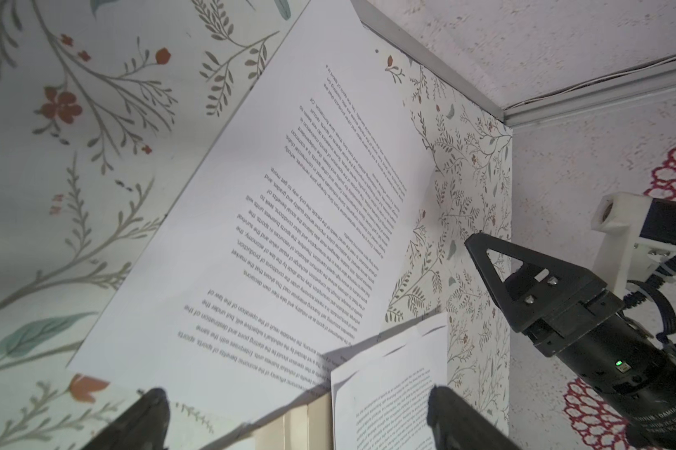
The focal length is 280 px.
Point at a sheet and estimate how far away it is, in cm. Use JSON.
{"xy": [258, 284], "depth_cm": 18.1}
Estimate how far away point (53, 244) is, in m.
0.117
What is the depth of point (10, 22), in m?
0.108
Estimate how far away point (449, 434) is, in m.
0.084
